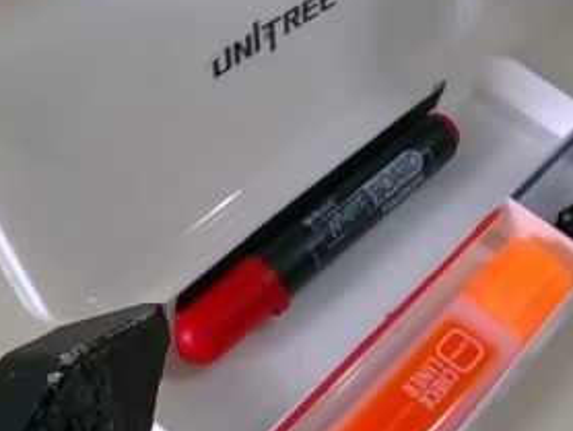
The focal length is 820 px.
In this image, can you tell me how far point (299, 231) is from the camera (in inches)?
9.38

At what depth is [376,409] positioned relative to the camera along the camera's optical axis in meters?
0.207

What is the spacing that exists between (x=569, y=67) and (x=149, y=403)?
287 mm

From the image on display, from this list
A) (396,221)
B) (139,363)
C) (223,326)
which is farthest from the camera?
(396,221)

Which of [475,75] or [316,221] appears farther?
[475,75]

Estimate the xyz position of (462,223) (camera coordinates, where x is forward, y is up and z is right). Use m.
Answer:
(0.269, -0.003, 0.059)

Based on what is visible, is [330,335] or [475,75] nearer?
[330,335]

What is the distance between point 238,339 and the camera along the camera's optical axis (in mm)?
223

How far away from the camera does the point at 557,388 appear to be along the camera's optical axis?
239 millimetres

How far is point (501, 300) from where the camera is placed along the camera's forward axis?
234mm

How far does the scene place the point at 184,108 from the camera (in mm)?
222

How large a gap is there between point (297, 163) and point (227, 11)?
0.056 m

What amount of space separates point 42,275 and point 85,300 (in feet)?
0.049

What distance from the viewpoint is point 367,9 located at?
267 mm

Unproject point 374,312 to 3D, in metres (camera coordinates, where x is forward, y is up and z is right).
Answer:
(0.241, -0.029, 0.026)

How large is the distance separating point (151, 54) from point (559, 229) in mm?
142

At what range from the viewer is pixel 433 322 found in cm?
22.7

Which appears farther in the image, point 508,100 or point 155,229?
point 508,100

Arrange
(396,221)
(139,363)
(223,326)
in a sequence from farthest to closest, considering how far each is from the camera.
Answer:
(396,221)
(223,326)
(139,363)

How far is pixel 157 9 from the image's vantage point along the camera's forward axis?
20.7 cm

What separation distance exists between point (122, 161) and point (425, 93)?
5.03 inches

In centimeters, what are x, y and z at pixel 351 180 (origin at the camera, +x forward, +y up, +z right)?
(25.4, 1.1, 2.0)

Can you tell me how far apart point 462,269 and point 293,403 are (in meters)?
0.069
